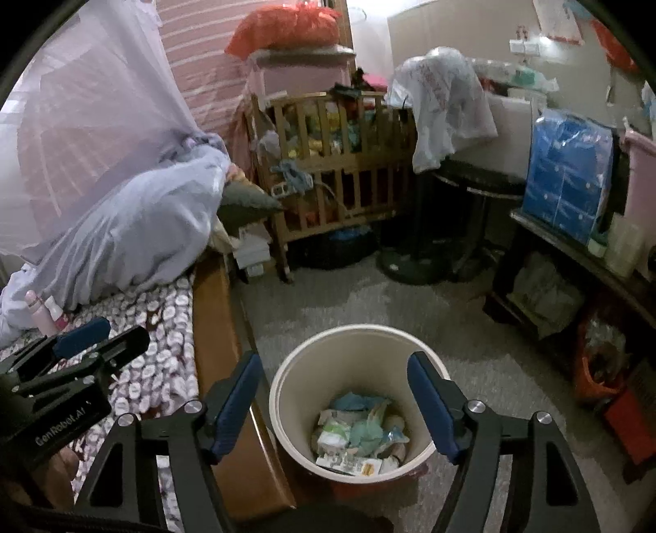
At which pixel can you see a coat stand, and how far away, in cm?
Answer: no coat stand in this image
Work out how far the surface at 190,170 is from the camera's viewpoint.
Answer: 42.7 cm
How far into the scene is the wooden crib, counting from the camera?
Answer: 97.7 cm
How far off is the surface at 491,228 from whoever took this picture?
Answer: 107.4 cm
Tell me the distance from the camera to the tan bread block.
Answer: not visible
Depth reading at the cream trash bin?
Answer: 37.7 cm
